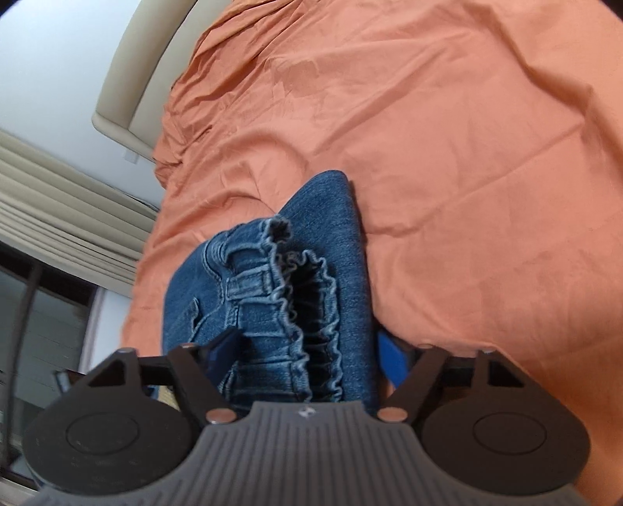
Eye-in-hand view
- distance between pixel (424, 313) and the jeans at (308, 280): 6cm
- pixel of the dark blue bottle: No dark blue bottle in this image
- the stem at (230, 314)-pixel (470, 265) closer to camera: No stem in view
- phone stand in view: No
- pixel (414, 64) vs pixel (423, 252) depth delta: 4cm
